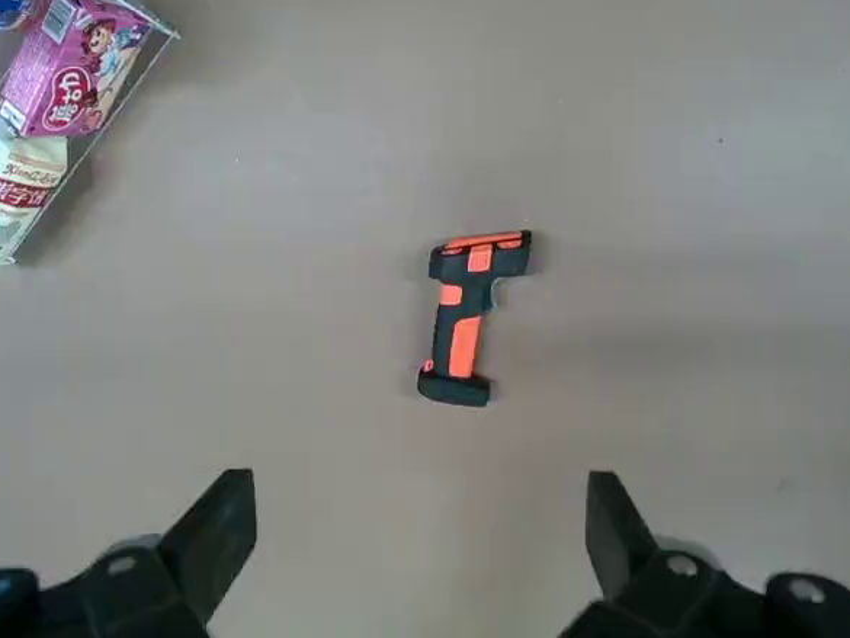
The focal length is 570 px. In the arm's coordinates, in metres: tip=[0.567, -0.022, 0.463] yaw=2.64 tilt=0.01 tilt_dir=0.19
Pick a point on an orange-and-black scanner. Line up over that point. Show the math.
Orange-and-black scanner: pixel (472, 263)
Spot straight below the gripper: (456, 291)
Offset right in the image ≈ 0.017 m
Offset up in the image ≈ 0.029 m
Image right, in the arm's axes = (cos(yaw), sin(yaw)) = (cos(2.64), sin(2.64)) = (-0.877, 0.481)
Image up, in the arm's axes = (-sin(yaw), cos(yaw)) = (-0.481, -0.877)
Move = offset right × image right + offset up × image up = 0.017 × (-0.877, 0.481) + 0.029 × (-0.481, -0.877) = (-0.029, -0.017) m
New position = tip + move = (0.567, -0.022) + (-0.029, -0.017) = (0.538, -0.039) m
Distance to move = √((-0.029)² + (-0.017)²) = 0.034 m
Lined up to begin with (within 0.02 m)? 0.034 ≥ 0.02, so no
